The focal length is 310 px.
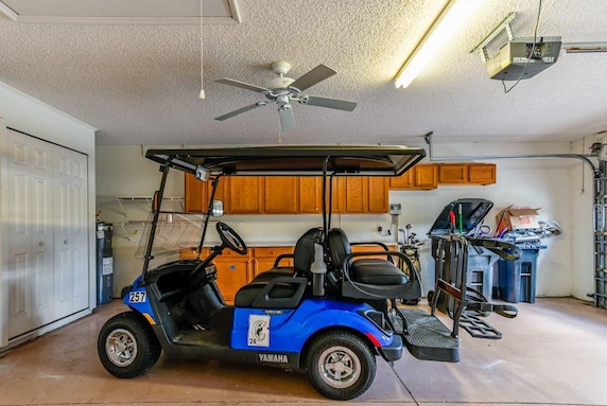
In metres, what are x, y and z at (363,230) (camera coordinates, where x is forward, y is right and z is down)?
(5.81, 1.12, 0.52)

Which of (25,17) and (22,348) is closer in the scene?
(25,17)

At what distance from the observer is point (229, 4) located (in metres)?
2.03

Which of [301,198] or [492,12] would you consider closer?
[492,12]

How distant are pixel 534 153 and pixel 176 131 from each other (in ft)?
20.3

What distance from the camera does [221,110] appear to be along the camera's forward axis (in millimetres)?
3927

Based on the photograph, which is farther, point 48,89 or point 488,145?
point 488,145

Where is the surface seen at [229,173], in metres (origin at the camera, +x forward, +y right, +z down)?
(3.27, -0.77, -0.31)

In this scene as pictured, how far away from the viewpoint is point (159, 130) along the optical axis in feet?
15.8

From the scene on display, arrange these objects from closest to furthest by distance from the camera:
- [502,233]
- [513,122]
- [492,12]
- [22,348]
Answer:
[492,12] < [22,348] < [513,122] < [502,233]

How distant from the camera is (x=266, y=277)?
296 cm

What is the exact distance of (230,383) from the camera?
2568 millimetres

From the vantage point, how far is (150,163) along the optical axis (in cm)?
565

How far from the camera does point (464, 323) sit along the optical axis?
2943mm

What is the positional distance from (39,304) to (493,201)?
22.8 feet

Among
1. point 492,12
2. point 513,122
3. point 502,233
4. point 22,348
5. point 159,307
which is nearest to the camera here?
point 492,12

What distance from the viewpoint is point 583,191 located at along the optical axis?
532 centimetres

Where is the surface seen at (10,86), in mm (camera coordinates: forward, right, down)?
(3242, -3020, -1201)

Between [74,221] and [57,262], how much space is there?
1.96 feet

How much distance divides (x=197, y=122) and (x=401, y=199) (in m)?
3.72

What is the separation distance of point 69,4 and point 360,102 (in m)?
2.79

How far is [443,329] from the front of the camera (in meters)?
2.66

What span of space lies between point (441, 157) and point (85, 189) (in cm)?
579
